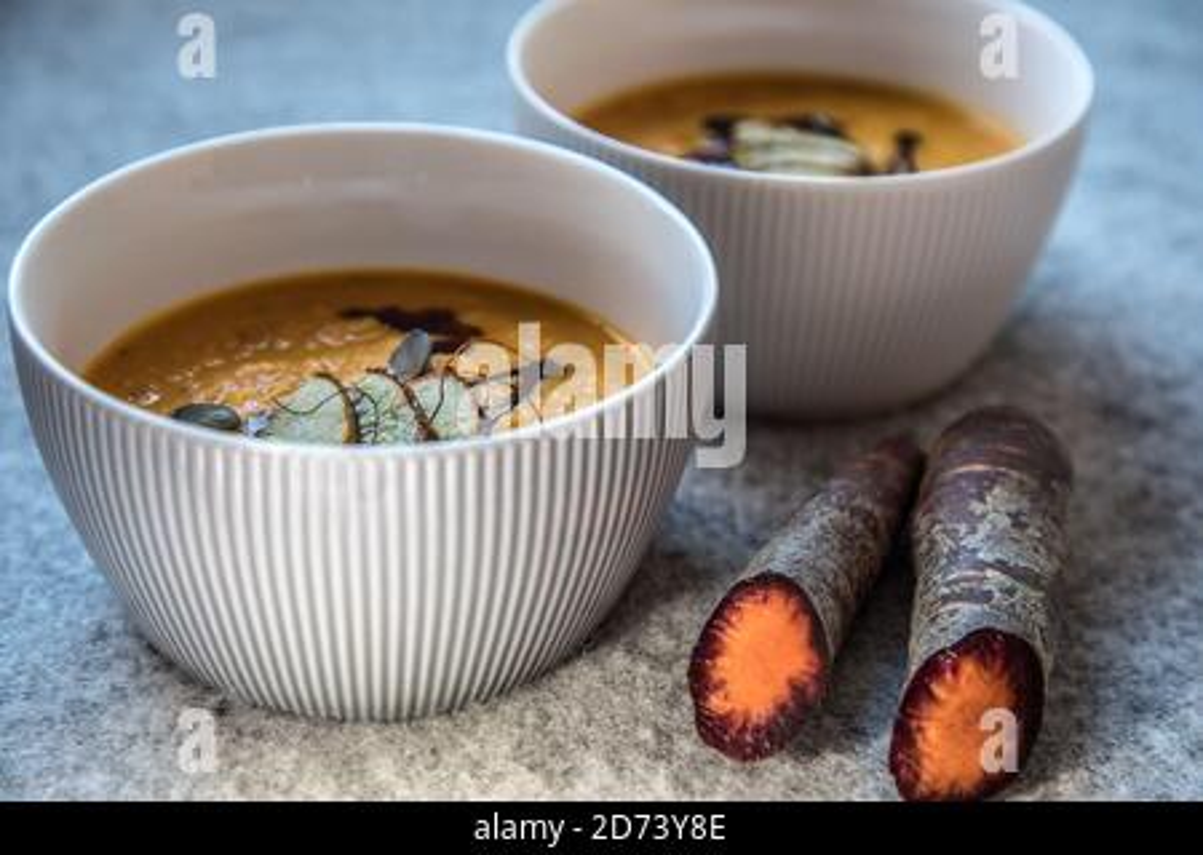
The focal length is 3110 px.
(1) Planning a pinch grasp: is the white ceramic bowl at 354,517 narrower than the 20 centimeters finger gap? Answer in JSON.
Solution: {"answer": true}
